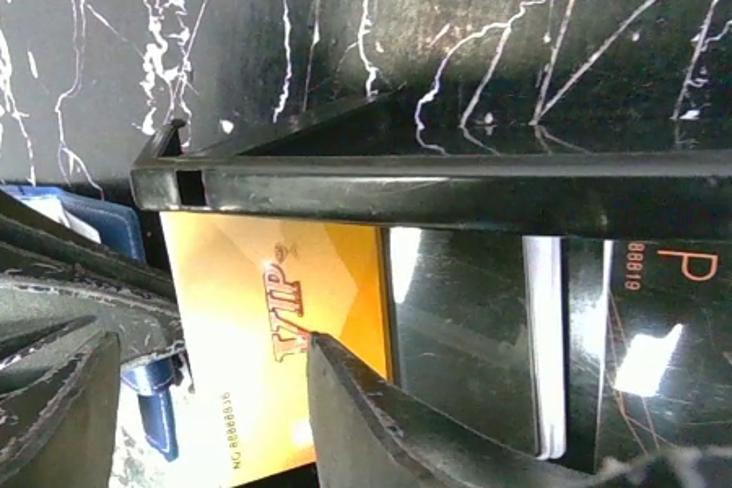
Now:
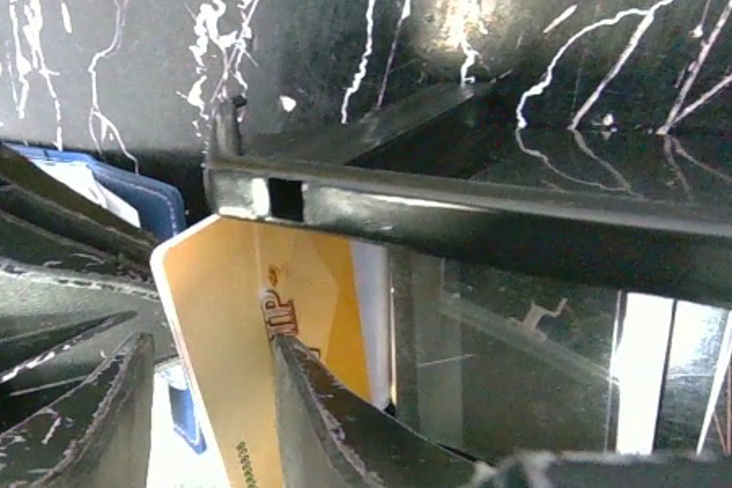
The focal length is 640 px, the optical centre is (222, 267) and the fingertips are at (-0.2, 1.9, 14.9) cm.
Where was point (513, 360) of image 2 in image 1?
[451, 356]
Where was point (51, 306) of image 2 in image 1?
[16, 313]
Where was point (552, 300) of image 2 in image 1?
[473, 296]
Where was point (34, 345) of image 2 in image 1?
[3, 350]
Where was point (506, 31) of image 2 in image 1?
[398, 49]
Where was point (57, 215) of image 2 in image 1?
[19, 231]
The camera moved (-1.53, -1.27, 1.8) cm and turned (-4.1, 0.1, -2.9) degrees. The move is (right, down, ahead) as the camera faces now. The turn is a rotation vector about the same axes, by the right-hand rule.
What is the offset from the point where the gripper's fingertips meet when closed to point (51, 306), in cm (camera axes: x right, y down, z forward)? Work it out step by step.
Match in image 1: (16, 313)
Lens distortion: small
With the camera's turn undone = (16, 313) rotated by (4.1, -0.1, 2.9) degrees = (14, 257)
Shift in y = 257 - 306 = -49 px
Pixels from centre = 257 - 267 = -10 px
Depth = (focal length × move down - pixels from centre × move ahead) / shift = (640 × (-1.27) - (-10) × 1.8) / (-49) = (-812.8 - (-18)) / (-49) = -794.8 / (-49) = 16.2 cm
Right of the camera = (x - centre x) × depth / focal length = (51 - 222) × 16.2 / 640 = -4.3 cm
Down from the camera = (y - centre y) × depth / focal length = (306 - 267) × 16.2 / 640 = 1.0 cm
From the fingertips = (right, down, depth) - fingertips = (-4.3, 1.0, 16.2) - (-0.2, 1.9, 14.9) = (-4.1, -0.9, 1.3) cm
Between the fingers? no
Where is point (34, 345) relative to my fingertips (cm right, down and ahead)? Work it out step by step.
Match in image 1: (3, 350)
Lens distortion: small
With the camera's turn undone = (3, 350) rotated by (4.1, -0.1, 2.9) degrees = (0, 293)
Shift in y = 293 - 345 = -52 px
Pixels from centre = 293 - 267 = 26 px
Depth = (focal length × move down - pixels from centre × move ahead) / shift = (640 × (-1.27) - 26 × 1.8) / (-52) = (-812.8 - 46.8) / (-52) = -859.6 / (-52) = 16.5 cm
Right of the camera = (x - centre x) × depth / focal length = (34 - 222) × 16.5 / 640 = -4.8 cm
Down from the camera = (y - centre y) × depth / focal length = (345 - 267) × 16.5 / 640 = 2.0 cm
From the fingertips = (right, down, depth) - fingertips = (-4.8, 2.0, 16.5) - (-0.2, 1.9, 14.9) = (-4.6, 0.1, 1.6) cm
Between the fingers? maybe
